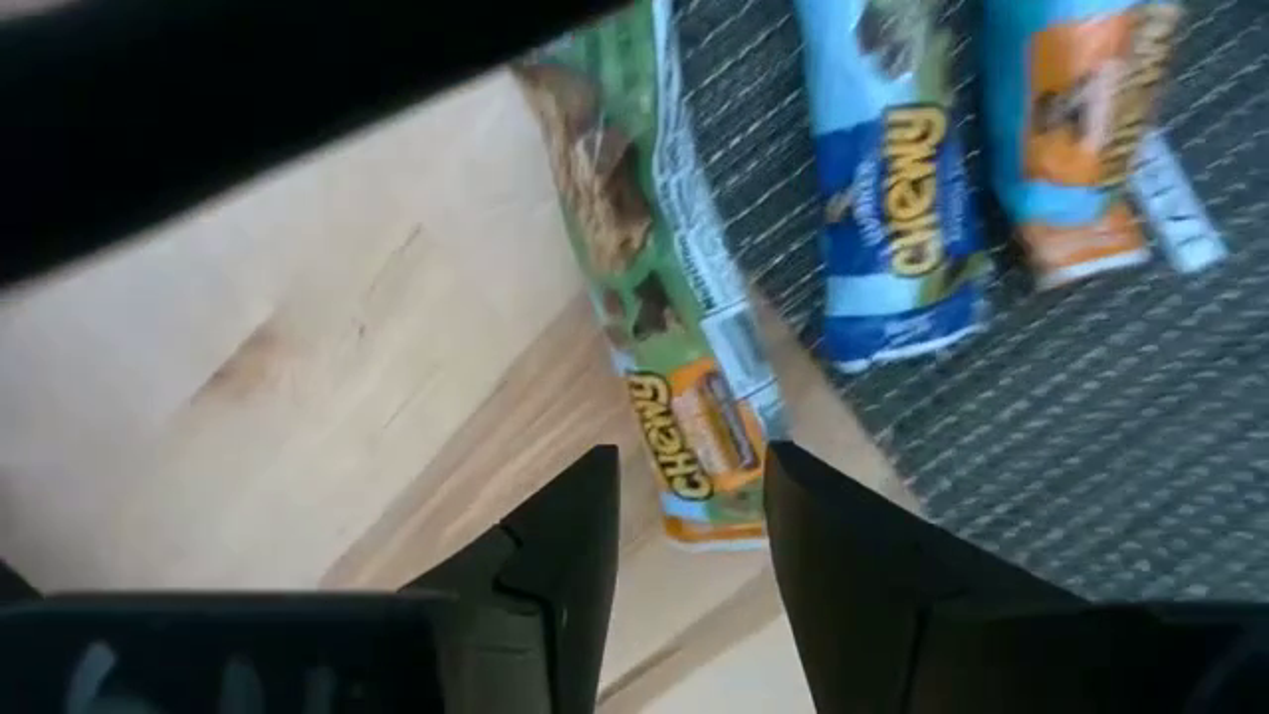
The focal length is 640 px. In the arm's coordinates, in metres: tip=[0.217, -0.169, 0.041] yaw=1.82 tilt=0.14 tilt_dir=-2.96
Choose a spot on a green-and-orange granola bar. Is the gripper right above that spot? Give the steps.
Green-and-orange granola bar: pixel (683, 367)
Spot straight below the gripper: (683, 413)
Error right in the picture ~ 0.000 m
Error up in the picture ~ 0.010 m
Picture right, in the arm's axes = (cos(yaw), sin(yaw)) = (cos(1.82), sin(1.82)) = (-0.247, 0.969)
Picture up, in the arm's axes = (-sin(yaw), cos(yaw)) = (-0.969, -0.247)
Move = error right * picture right + error up * picture up = 0.000 * (-0.247, 0.969) + 0.010 * (-0.969, -0.247) = (-0.010, -0.002) m
New position = tip + move = (0.217, -0.169) + (-0.010, -0.002) = (0.207, -0.171) m
Length of the move = sqrt((-0.010)**2 + (-0.002)**2) = 0.010 m
Lined up (within 0.02 m)? 0.010 < 0.02, so yes
